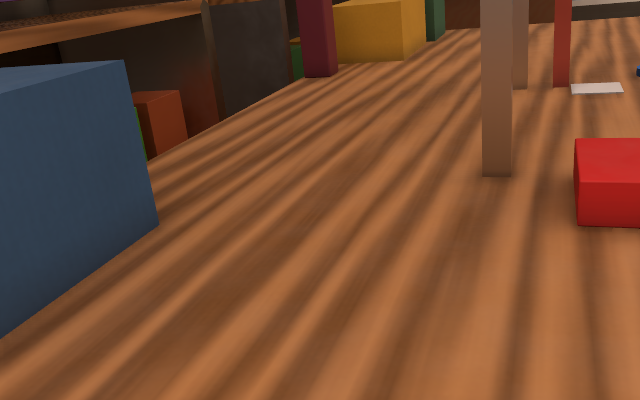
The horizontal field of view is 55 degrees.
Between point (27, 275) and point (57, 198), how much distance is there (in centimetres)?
6.3

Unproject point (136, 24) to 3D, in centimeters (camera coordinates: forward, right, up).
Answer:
(118.8, -35.8, 34.3)

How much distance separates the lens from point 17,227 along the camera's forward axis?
0.436 meters

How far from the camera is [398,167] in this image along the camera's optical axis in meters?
0.682

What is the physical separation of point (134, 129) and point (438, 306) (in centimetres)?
32.1

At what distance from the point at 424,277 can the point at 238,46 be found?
1460mm

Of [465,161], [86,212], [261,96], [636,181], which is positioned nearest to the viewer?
[636,181]

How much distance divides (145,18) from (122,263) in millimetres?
828

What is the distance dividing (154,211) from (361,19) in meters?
0.939

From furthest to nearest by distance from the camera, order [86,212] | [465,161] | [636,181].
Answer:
[465,161] → [86,212] → [636,181]

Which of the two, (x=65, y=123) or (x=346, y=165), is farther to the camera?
(x=346, y=165)

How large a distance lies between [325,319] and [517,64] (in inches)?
27.95

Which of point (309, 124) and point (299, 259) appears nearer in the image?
point (299, 259)

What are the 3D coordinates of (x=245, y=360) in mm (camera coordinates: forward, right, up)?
(370, -45, -98)

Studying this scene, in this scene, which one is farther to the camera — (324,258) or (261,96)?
(261,96)

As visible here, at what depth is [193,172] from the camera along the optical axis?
0.748 m

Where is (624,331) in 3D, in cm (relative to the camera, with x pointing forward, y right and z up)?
(35.7, 17.8, -7.7)

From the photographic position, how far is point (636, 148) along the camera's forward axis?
1.754 ft

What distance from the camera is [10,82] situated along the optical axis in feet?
1.549

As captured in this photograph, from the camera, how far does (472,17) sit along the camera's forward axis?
270.9cm

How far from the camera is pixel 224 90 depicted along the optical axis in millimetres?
1845

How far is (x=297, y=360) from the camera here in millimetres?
364

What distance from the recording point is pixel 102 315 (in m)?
0.441
